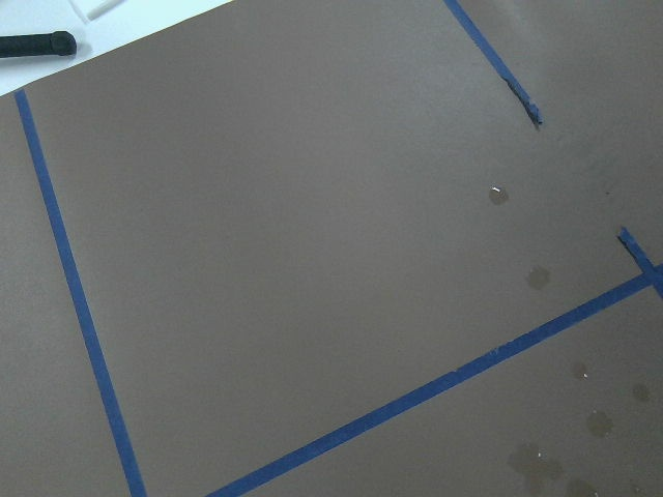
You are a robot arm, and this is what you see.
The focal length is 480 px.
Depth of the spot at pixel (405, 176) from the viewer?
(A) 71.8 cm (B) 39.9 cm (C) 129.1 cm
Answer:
B
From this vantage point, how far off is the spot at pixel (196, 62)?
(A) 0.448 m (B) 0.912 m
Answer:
A
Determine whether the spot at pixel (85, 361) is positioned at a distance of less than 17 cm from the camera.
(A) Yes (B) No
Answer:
B
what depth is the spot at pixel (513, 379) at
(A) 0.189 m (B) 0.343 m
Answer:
B
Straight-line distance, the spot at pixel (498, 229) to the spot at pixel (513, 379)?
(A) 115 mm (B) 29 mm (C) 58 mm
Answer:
A
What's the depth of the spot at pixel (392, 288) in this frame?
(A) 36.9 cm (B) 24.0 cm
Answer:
A
